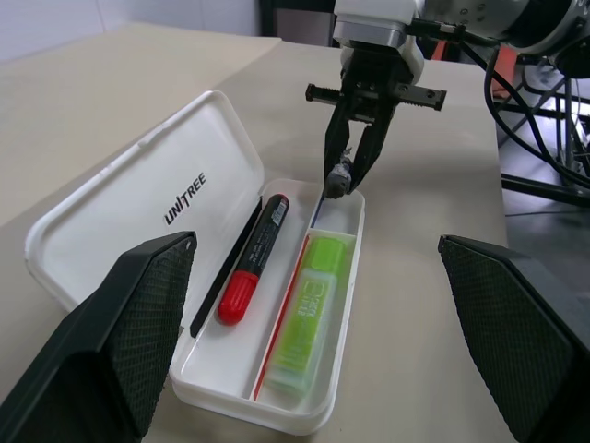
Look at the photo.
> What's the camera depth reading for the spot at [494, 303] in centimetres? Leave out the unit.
7.6
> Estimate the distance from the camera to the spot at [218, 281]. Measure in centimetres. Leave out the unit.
25.8
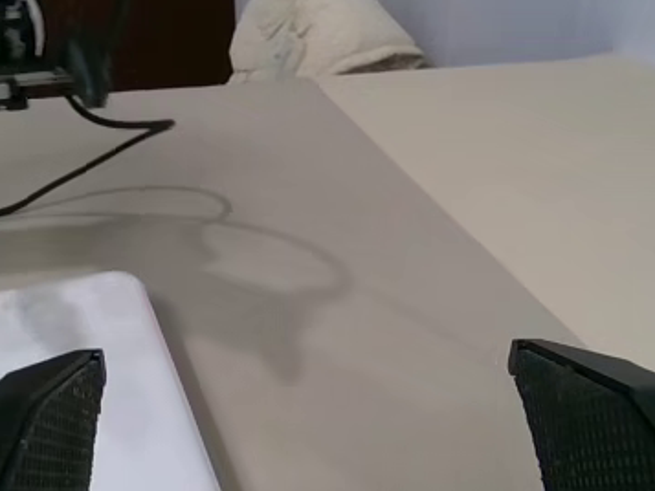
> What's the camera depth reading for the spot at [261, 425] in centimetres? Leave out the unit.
29.9
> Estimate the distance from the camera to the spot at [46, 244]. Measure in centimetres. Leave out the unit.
43.0
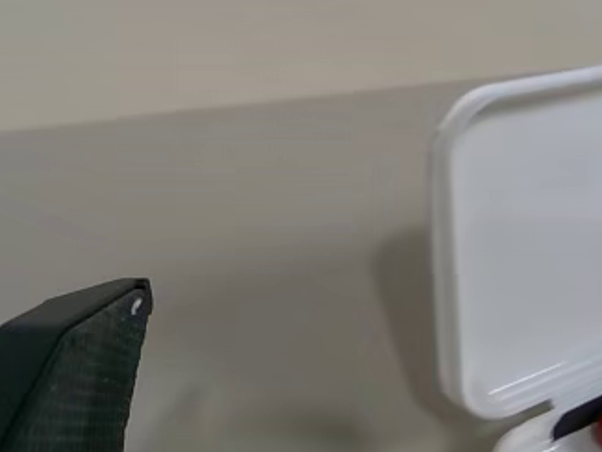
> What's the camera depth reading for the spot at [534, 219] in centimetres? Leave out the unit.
20.5
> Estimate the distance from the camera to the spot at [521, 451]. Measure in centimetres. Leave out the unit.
22.0
